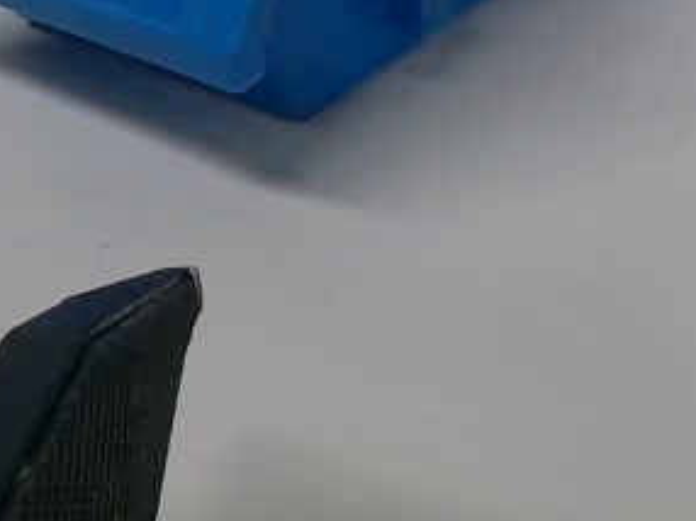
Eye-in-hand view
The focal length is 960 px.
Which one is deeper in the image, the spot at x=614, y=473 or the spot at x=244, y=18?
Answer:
It's the spot at x=244, y=18.
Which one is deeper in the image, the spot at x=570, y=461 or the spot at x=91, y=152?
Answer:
It's the spot at x=91, y=152.
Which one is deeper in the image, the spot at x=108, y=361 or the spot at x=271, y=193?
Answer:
It's the spot at x=271, y=193.
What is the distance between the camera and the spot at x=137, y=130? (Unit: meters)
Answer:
Estimated at 0.207 meters.
